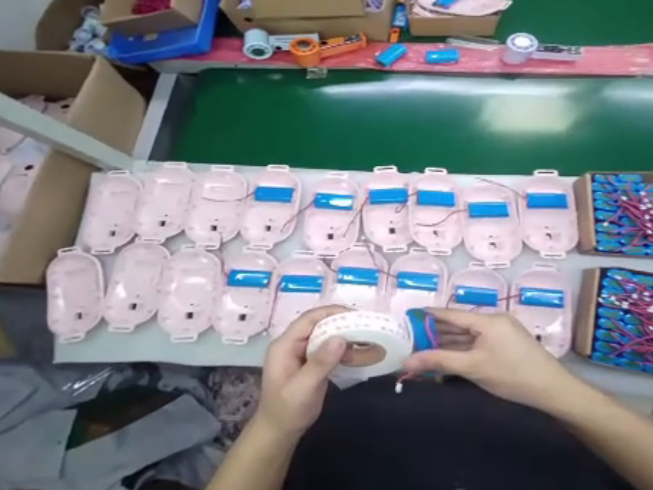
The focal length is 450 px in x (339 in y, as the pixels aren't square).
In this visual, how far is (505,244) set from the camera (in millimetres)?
738

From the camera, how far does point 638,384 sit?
673mm

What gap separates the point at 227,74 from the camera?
40.97 inches

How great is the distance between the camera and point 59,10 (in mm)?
1332

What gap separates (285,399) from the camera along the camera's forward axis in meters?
0.37

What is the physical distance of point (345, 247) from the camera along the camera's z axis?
785 millimetres

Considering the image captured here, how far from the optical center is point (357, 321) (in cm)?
38.3

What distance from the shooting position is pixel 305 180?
0.83 metres

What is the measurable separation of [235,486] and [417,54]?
913 millimetres

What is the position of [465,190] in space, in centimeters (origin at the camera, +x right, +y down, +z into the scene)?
(24.9, -12.7, 75.8)

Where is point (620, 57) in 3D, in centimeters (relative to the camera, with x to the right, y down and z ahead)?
(58.5, -48.8, 76.1)

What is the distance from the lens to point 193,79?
1.05 m

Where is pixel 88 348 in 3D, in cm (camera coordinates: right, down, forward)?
(-39.5, 22.5, 88.4)

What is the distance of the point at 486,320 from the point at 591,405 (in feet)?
0.36
